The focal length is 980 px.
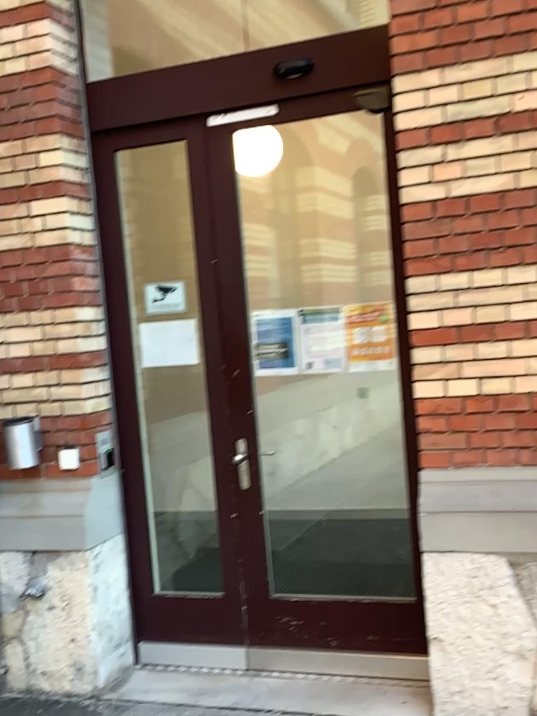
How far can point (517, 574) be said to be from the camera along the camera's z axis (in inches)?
147

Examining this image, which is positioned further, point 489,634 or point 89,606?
point 89,606

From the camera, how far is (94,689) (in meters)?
4.40

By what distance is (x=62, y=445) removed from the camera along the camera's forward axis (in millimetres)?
4493

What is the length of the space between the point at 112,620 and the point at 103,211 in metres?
1.95

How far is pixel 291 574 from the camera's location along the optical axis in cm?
449

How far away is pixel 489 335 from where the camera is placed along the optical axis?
150 inches

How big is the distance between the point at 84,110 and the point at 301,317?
1.40m

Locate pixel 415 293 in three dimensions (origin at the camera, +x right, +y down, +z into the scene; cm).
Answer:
(58, -25, 388)

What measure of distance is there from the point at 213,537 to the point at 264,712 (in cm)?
88

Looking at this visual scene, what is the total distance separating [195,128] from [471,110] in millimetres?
1297

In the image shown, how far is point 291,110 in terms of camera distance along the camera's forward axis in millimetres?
4301

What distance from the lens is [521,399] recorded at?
149 inches

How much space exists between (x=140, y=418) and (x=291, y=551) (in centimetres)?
99

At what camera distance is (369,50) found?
4.14 meters

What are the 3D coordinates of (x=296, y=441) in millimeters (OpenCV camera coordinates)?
(126, 380, 4437)

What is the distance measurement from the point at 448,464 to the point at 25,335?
199 centimetres

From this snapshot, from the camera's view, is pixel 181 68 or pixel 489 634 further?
pixel 181 68

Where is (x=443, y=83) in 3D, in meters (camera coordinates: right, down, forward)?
(0.67, -1.06, 3.80)

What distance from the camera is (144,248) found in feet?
15.4
